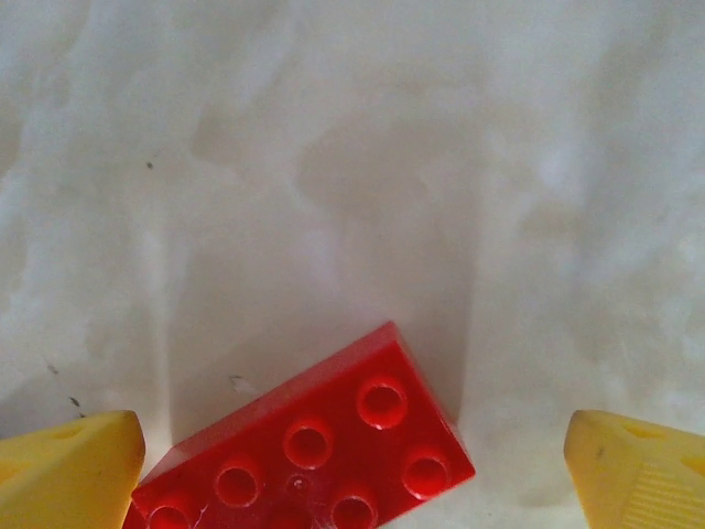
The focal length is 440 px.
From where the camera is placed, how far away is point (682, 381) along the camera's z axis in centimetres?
10.0

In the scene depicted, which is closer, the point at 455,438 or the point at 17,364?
the point at 455,438

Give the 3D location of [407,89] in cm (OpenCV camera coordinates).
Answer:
(1.2, -4.0, 9.6)

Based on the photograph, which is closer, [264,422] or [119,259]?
[264,422]

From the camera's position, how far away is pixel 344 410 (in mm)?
81

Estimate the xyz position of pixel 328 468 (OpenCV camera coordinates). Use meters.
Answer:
(-0.005, 0.038, 0.082)

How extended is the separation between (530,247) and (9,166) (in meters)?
0.123

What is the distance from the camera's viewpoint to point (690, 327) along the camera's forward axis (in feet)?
0.323

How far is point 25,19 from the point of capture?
9.8 cm

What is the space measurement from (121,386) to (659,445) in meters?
0.114

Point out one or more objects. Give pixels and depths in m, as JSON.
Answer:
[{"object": "red lego", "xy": [314, 446], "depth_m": 0.082}]

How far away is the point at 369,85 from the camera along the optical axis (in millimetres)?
96

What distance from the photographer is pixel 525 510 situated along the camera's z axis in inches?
4.12

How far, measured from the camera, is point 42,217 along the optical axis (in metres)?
0.102

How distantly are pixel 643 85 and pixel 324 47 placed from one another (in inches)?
2.78

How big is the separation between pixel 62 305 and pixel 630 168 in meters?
0.136

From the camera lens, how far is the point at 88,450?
0.076 m
